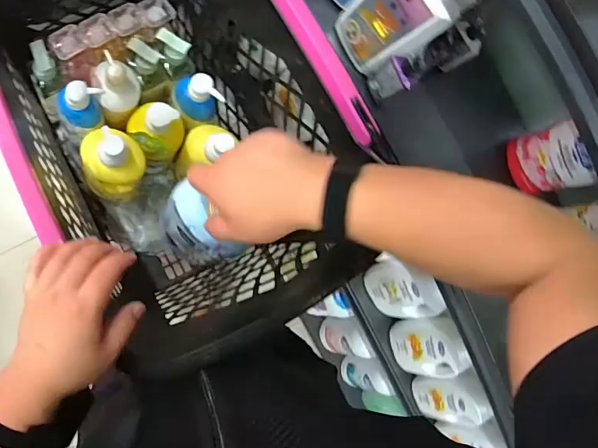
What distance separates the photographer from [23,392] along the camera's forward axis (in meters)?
0.319

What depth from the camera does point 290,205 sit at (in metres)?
0.364

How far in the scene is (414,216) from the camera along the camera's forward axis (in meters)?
0.331

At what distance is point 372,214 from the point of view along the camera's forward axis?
0.339 metres

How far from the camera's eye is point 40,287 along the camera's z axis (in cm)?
36.0

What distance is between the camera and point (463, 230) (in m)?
0.320

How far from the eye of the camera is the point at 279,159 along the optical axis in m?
0.376

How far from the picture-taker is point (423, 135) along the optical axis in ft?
2.329

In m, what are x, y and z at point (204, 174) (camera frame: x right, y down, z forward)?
(-0.081, -0.042, 0.407)

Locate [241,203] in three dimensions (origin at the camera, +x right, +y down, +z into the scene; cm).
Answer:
(-4.6, -1.6, 38.5)

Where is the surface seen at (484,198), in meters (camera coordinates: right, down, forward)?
(0.135, -0.015, 0.331)

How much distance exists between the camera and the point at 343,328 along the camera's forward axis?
50.41 inches
